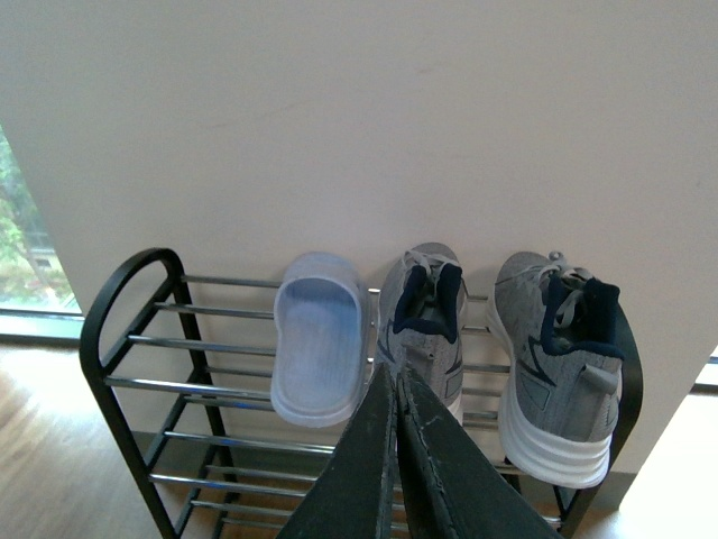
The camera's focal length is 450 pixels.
The distance between the lens and point 232,108 is 19.4 inches.
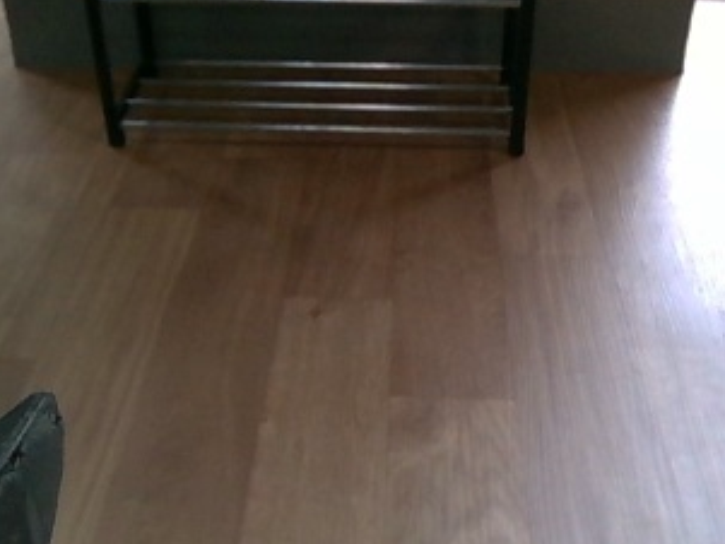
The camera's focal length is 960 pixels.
The distance between the lens and point 208,424 is 31.7 inches.
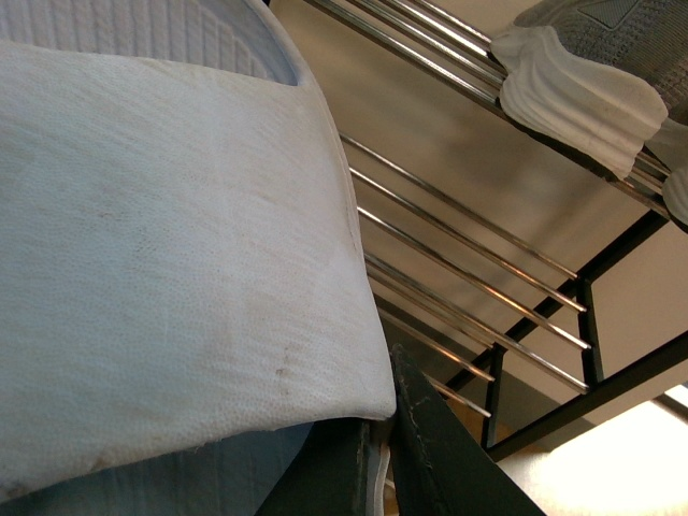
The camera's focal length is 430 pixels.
The distance between the lens and point 103,72 is 2.7 inches.
